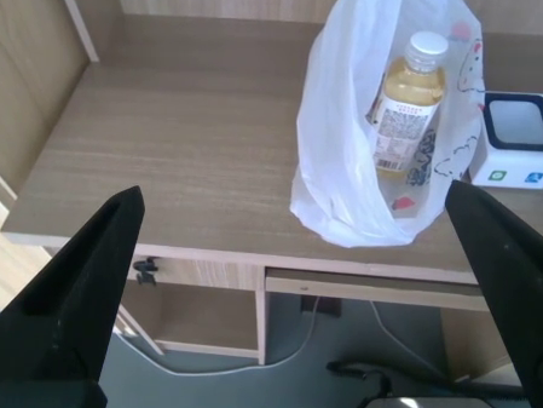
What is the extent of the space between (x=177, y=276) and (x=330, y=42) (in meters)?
0.35

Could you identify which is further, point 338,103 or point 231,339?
point 231,339

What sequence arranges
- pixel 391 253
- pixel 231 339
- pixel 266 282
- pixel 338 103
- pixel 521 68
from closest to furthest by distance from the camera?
pixel 338 103 → pixel 391 253 → pixel 266 282 → pixel 521 68 → pixel 231 339

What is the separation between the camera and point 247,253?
0.43 m

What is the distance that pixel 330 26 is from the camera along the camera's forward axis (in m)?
0.45

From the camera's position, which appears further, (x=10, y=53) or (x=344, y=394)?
(x=344, y=394)

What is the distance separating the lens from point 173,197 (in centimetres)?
47.7

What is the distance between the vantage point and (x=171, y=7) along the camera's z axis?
0.69 metres

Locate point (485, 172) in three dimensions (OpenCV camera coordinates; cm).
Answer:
(25.4, -3.7, 48.9)

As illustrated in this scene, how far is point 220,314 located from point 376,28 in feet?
2.53

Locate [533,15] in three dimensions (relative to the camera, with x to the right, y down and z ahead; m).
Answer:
(0.431, -0.311, 0.682)

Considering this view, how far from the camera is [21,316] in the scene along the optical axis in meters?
0.08

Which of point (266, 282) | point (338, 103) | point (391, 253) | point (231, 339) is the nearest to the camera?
point (338, 103)

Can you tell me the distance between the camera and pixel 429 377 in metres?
1.02

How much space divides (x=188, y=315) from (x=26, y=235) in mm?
586

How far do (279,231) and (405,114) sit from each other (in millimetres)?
184

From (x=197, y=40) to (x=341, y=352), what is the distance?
82.1 centimetres

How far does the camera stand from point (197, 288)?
1013 mm

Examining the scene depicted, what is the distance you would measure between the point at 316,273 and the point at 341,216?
0.16 meters

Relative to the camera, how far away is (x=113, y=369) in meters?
1.01

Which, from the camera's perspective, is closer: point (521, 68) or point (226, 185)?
point (226, 185)

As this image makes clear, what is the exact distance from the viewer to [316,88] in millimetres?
431

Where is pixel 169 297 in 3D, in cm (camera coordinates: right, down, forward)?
(-25.8, 23.6, 99.8)
